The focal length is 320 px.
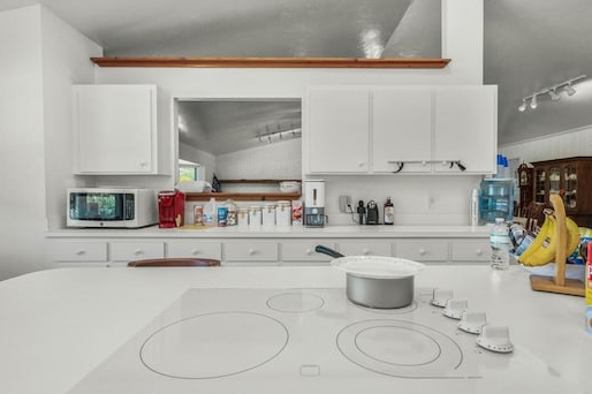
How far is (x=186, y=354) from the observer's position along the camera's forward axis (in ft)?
1.83

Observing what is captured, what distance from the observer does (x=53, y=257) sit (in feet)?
7.71

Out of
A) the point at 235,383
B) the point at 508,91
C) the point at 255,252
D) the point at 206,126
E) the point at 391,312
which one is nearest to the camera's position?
the point at 235,383

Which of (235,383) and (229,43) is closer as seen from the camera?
(235,383)

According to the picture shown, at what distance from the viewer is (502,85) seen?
13.3 feet

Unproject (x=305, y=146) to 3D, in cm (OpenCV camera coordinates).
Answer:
(8, -40, 253)

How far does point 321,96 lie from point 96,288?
6.56 feet

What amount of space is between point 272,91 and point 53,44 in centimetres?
160

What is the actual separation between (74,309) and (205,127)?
524 cm

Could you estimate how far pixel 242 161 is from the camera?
9.28 m

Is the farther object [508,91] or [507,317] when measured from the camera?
[508,91]

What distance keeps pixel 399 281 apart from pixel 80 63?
3029 millimetres

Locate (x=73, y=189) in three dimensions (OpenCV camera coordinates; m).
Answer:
(-1.60, -0.06, 2.40)

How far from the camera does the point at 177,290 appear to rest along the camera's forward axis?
0.96 meters

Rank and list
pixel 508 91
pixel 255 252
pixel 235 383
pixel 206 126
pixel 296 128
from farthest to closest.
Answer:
pixel 296 128, pixel 206 126, pixel 508 91, pixel 255 252, pixel 235 383

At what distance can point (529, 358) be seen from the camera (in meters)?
0.52

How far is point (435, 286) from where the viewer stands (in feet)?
3.25

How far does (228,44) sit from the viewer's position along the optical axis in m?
3.14

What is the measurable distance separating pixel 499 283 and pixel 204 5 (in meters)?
2.64

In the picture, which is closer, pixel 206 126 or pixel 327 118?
pixel 327 118

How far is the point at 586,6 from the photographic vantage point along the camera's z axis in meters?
2.36

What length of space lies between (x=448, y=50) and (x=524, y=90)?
239 centimetres

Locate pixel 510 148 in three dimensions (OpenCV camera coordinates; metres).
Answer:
(4.79, -1.09, 6.86)
